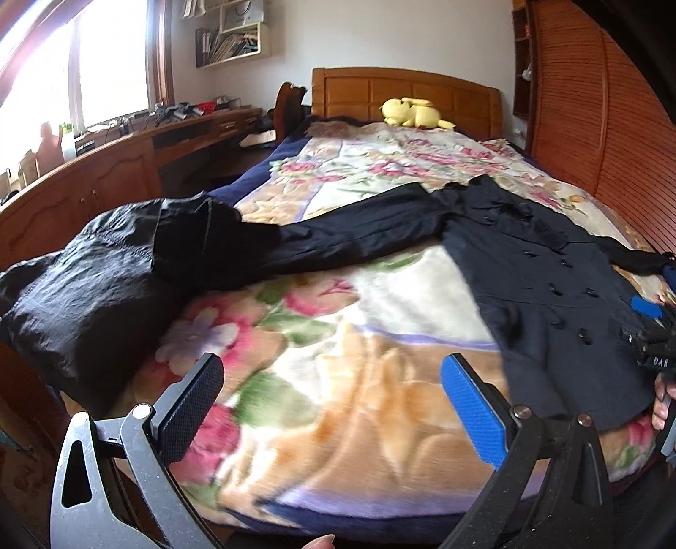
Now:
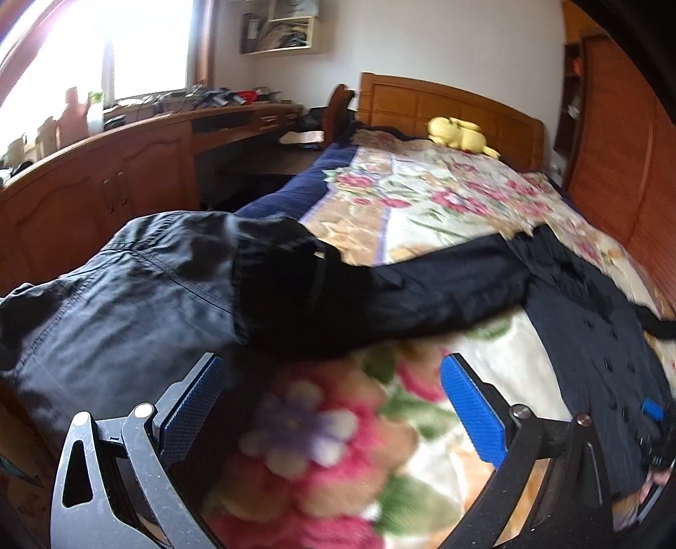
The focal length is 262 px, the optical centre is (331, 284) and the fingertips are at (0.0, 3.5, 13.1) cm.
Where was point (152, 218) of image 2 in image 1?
[112, 212]
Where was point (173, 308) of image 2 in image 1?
[117, 260]
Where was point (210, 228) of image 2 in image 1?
[150, 211]
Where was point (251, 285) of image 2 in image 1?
[164, 237]
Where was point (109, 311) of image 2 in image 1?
[76, 264]
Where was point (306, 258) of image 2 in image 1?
[204, 216]
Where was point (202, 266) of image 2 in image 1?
[142, 237]
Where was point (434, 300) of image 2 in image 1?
[331, 240]
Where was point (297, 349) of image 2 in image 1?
[203, 283]
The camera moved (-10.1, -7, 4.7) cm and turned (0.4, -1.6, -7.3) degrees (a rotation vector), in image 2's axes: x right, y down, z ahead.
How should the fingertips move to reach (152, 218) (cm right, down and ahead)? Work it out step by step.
Match in image 1: (112, 212)
Lens distortion: too large to triangulate
Depth ~ 23.7 cm
Right of the camera ~ -20.1 cm
Down from the camera ~ -7.4 cm
From the fingertips = (right, down, depth) - fingertips = (-20.1, -7.4, 23.7) - (0.0, 3.5, 13.1) = (-20.1, -10.9, 10.6) cm
Between the fingers? no
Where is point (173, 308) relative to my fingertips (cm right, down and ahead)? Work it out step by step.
Match in image 1: (117, 260)
Lens distortion: too large to triangulate
Depth ~ 16.8 cm
Right of the camera ~ -11.7 cm
Down from the camera ~ 1.8 cm
From the fingertips = (right, down, depth) - fingertips = (-11.7, 1.8, 16.8) - (0.0, 3.5, 13.1) = (-11.7, -1.7, 3.7) cm
Between the fingers? no
